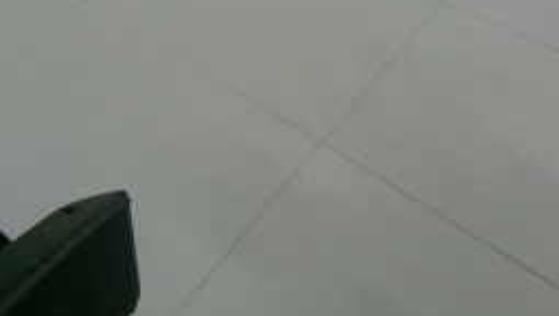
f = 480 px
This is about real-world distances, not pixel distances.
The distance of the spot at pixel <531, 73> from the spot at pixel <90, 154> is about 19.6 cm.
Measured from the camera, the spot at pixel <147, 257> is 19.2 cm away.
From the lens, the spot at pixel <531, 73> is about 19.4 cm away.
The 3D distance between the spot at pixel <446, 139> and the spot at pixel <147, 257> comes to 12.8 cm.
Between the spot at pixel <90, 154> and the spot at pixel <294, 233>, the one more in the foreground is the spot at pixel <294, 233>.
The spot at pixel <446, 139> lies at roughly 18.8 cm from the camera.
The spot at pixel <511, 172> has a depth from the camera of 17.5 cm.
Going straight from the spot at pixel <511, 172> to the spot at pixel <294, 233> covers 8.7 cm.
